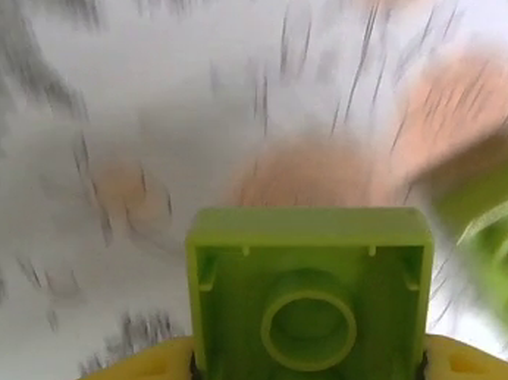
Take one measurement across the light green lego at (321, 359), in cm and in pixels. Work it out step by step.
Real size ≈ 3.1 cm
Endpoints: (196, 359), (422, 359)
Size in pixels = 422 - 196 = 226 px
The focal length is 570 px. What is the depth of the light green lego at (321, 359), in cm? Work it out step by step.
Depth = focal length × real size / size in pixels = 570 × 3.1 / 226 = 7.8 cm
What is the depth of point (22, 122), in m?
0.116
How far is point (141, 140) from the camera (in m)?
0.119
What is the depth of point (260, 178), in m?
0.123
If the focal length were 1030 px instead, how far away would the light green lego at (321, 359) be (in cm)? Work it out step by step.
Depth = focal length × real size / size in pixels = 1030 × 3.1 / 226 = 14.1 cm
